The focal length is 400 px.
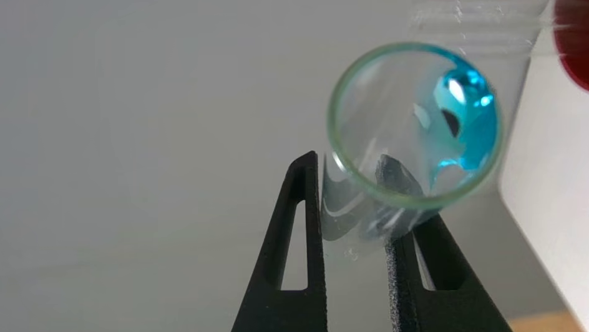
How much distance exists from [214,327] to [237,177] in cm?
34.6

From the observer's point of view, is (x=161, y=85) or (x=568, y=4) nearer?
(x=568, y=4)

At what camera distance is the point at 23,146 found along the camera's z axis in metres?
0.441

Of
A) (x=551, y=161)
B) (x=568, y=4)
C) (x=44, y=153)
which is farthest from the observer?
(x=44, y=153)

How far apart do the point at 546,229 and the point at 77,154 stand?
1.750 feet

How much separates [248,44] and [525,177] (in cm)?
35.7

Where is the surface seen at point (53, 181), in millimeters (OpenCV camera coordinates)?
(-276, 18, 474)

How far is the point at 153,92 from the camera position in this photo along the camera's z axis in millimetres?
414

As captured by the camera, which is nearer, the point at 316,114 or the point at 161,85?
the point at 161,85

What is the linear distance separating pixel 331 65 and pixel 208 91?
12.8 cm

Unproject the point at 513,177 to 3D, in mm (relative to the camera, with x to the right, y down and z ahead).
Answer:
(280, 14, 501)

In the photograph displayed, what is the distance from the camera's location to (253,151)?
1.558 feet

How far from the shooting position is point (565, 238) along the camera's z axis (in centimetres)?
40.5

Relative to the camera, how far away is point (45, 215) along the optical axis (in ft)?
1.647

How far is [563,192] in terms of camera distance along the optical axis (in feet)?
1.312

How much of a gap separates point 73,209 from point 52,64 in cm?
19.3

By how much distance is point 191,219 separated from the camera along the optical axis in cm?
53.6

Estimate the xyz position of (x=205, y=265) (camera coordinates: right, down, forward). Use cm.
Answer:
(-13.1, 14.8, 60.0)

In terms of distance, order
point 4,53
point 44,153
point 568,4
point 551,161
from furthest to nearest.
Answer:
point 44,153 → point 551,161 → point 4,53 → point 568,4

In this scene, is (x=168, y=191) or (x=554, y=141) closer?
(x=554, y=141)

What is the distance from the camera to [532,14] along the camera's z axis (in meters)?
0.398

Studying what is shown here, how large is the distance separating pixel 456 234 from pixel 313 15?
16.54 inches

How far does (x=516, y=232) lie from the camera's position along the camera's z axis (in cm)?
62.5
